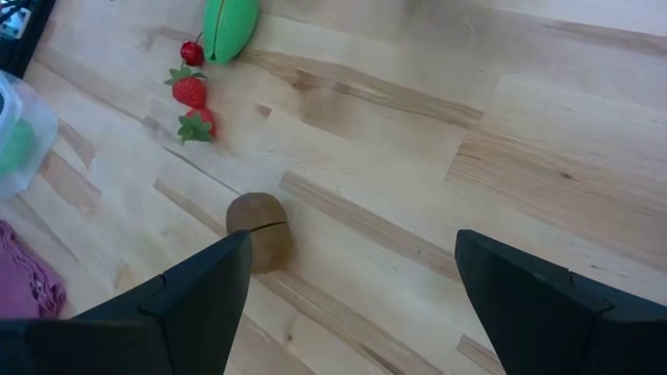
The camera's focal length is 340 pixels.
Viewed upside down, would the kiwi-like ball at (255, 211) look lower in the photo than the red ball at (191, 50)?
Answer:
no
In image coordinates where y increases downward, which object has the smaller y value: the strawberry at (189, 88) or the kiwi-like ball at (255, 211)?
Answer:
the strawberry
